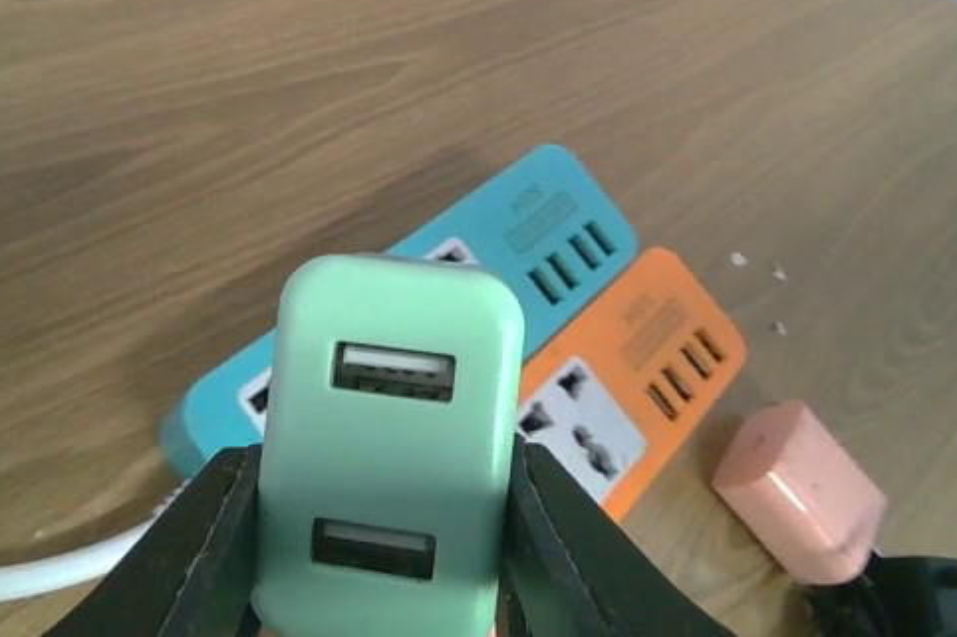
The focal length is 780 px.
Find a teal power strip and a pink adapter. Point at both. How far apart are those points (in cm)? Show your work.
Teal power strip: pixel (523, 239), depth ≈ 24.2 cm
Pink adapter: pixel (799, 469), depth ≈ 25.0 cm
Offset across the image ≈ 11.9 cm
Depth offset = 25.0 − 24.2 = 0.8 cm
Distance = √(offset across the image² + depth offset²) = √(11.9² + 0.8²) = 11.9 cm
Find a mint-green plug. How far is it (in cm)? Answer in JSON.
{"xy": [386, 457], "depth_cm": 7.7}
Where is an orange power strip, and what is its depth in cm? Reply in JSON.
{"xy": [642, 368], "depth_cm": 23.8}
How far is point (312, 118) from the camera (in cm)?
26.8
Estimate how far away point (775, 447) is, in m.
0.255
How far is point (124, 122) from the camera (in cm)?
24.0
